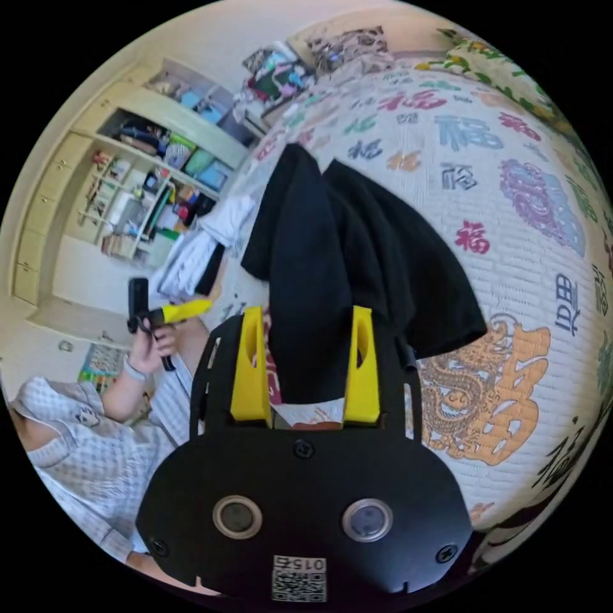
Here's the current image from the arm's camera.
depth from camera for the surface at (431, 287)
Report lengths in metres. 0.175m
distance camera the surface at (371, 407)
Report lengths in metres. 0.060m
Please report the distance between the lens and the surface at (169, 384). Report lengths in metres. 0.384m
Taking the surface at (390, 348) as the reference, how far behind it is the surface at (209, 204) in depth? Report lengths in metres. 1.849m
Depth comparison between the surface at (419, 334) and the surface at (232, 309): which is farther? the surface at (232, 309)
